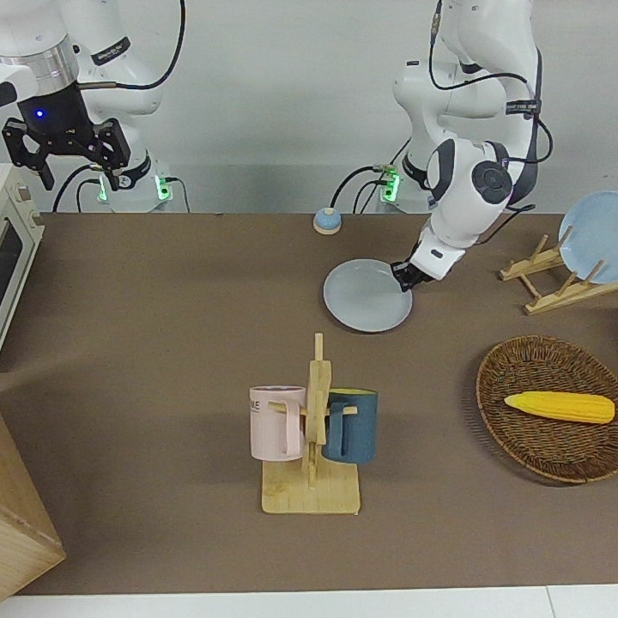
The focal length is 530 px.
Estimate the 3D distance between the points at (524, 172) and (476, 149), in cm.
9.5
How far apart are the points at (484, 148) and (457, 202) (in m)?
0.126
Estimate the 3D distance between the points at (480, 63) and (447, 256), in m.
0.324
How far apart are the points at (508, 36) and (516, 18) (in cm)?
2.6
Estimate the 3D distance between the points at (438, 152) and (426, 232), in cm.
13.5
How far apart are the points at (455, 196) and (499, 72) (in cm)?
23.3
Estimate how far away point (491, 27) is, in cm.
81.6
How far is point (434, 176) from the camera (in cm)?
88.7
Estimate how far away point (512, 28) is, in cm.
81.3
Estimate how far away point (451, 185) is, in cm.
85.7
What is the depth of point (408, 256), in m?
0.999
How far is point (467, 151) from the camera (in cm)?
85.9
